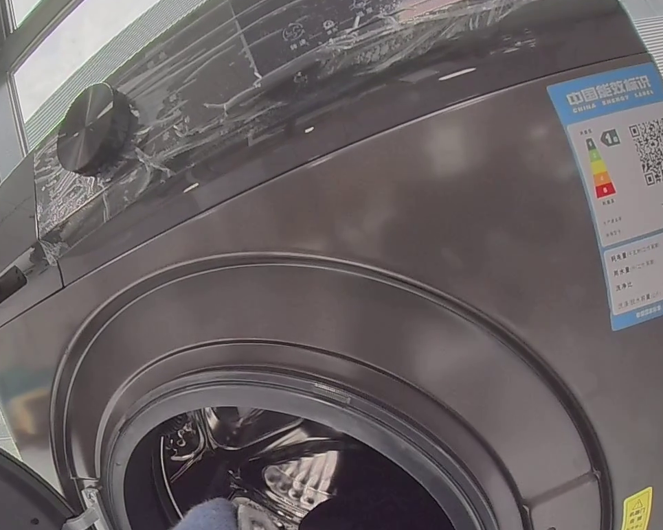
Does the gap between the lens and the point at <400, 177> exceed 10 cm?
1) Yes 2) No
1) Yes
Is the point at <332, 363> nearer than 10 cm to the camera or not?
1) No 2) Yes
1) No
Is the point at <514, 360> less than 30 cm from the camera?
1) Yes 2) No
1) Yes
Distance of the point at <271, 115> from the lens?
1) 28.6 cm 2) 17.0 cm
2) 17.0 cm
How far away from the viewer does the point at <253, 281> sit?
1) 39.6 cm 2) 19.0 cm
2) 19.0 cm
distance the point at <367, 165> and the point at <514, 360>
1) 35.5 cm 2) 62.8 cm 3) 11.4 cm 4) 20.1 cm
3) 11.4 cm
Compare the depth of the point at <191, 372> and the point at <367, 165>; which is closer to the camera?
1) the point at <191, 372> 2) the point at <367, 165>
2) the point at <367, 165>
